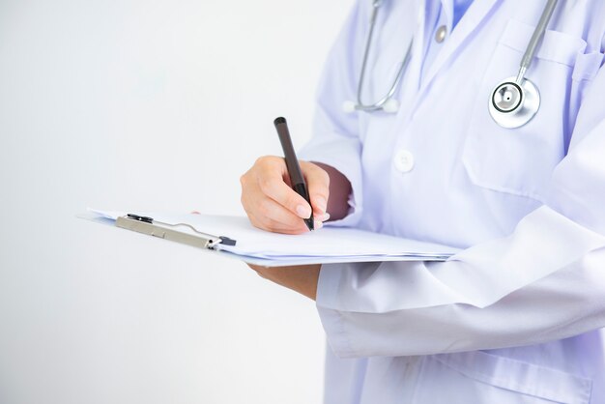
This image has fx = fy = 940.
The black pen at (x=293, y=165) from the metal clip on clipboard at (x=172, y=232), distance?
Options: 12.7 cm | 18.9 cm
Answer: 18.9 cm
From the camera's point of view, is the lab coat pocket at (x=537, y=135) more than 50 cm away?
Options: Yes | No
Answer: Yes
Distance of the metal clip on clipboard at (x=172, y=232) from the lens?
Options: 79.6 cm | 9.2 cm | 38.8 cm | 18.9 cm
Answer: 79.6 cm
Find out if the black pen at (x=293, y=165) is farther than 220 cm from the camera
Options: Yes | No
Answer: No
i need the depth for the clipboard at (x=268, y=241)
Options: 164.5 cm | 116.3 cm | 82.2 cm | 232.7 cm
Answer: 82.2 cm
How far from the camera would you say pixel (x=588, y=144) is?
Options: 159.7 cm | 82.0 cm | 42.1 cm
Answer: 82.0 cm
